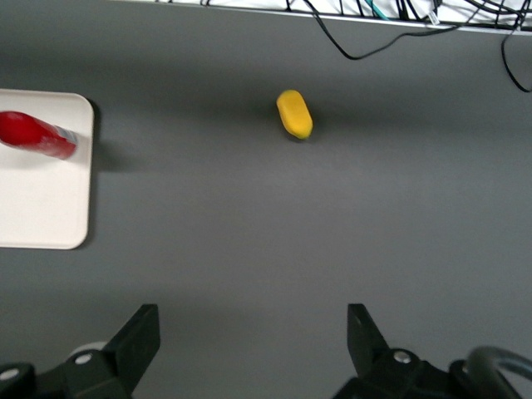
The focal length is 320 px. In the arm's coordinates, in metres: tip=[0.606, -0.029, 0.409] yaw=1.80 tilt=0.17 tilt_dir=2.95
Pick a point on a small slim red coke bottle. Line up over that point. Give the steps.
Small slim red coke bottle: at (25, 132)
Going straight down, the gripper lands at: (249, 236)
Offset right in the image ≈ -0.303 m
Offset up in the image ≈ 0.160 m
Image right, in the arm's axes = (cos(yaw), sin(yaw)) = (cos(1.80), sin(1.80)) = (-0.227, 0.974)
Image up, in the arm's axes = (-sin(yaw), cos(yaw)) = (-0.974, -0.227)
Move = offset right · image right + offset up · image up = -0.303 · (-0.227, 0.974) + 0.160 · (-0.974, -0.227) = (-0.087, -0.331) m
Goal = tip + move = (0.606, -0.029) + (-0.087, -0.331) = (0.519, -0.360) m
Length of the move = √((-0.087)² + (-0.331)²) = 0.342 m
Lined up to begin with (within 0.02 m)? 0.342 ≥ 0.02, so no
